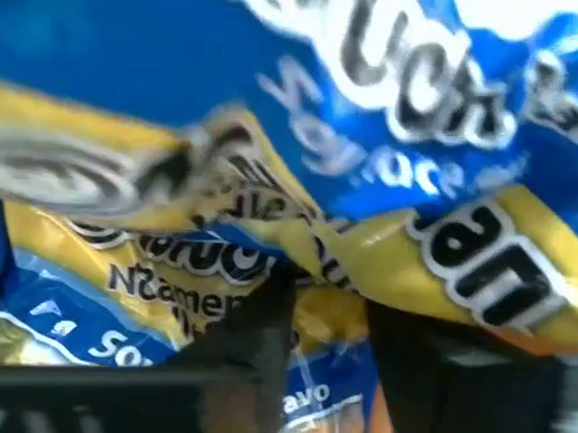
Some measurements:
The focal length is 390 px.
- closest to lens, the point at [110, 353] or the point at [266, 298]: the point at [266, 298]
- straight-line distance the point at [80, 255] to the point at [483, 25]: 102 millimetres
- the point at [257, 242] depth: 81 millimetres
